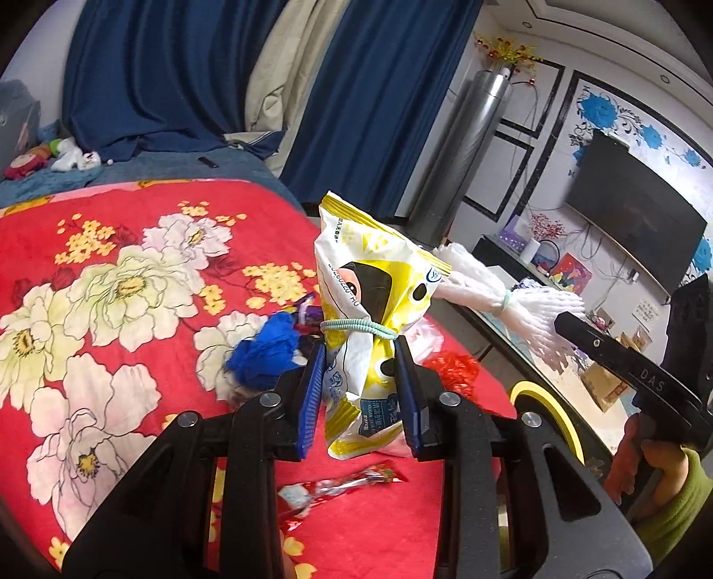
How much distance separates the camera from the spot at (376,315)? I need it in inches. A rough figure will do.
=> 4 in
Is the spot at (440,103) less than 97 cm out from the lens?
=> no
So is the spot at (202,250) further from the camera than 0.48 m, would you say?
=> no
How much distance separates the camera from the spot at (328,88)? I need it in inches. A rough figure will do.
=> 57 in
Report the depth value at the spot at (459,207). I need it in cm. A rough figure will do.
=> 250 cm
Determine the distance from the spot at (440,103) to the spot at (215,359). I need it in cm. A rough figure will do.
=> 243 cm
